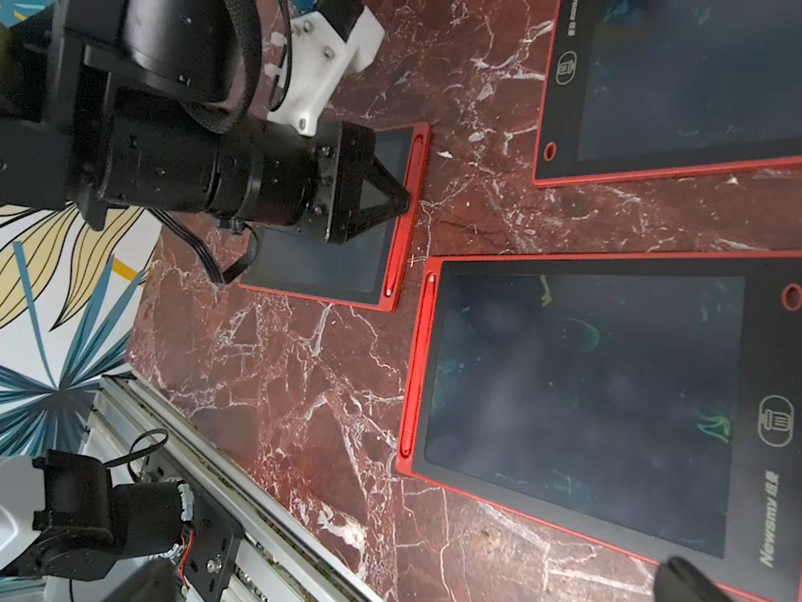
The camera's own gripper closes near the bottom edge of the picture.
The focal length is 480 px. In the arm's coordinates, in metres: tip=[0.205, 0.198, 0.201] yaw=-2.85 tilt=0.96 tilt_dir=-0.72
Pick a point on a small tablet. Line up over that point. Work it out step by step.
Small tablet: pixel (611, 399)
Where the gripper would land: (646, 518)
Error right in the picture ≈ -0.010 m
Error up in the picture ≈ 0.055 m
Picture right, in the arm's axes = (cos(yaw), sin(yaw)) = (cos(-2.85), sin(-2.85)) = (-0.958, -0.287)
Picture up, in the arm's axes = (-sin(yaw), cos(yaw)) = (0.287, -0.958)
Move = error right × picture right + error up × picture up = -0.010 × (-0.958, -0.287) + 0.055 × (0.287, -0.958) = (0.025, -0.050) m
New position = tip + move = (0.205, 0.198) + (0.025, -0.050) = (0.230, 0.148) m
Distance to move = √(0.025² + (-0.050)²) = 0.056 m
Lined up to begin with (within 0.02 m)? 0.056 ≥ 0.02, so no
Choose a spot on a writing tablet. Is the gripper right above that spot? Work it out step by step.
Writing tablet: pixel (353, 273)
Where the gripper would land: (646, 518)
Error right in the picture ≈ -0.204 m
Error up in the picture ≈ 0.167 m
Picture right, in the arm's axes = (cos(yaw), sin(yaw)) = (cos(-2.85), sin(-2.85)) = (-0.958, -0.287)
Picture up, in the arm's axes = (-sin(yaw), cos(yaw)) = (0.287, -0.958)
Move = error right × picture right + error up × picture up = -0.204 × (-0.958, -0.287) + 0.167 × (0.287, -0.958) = (0.243, -0.101) m
New position = tip + move = (0.205, 0.198) + (0.243, -0.101) = (0.448, 0.097) m
Distance to move = √(0.243² + (-0.101)²) = 0.263 m
Lined up (within 0.02 m)? 0.263 ≥ 0.02, so no
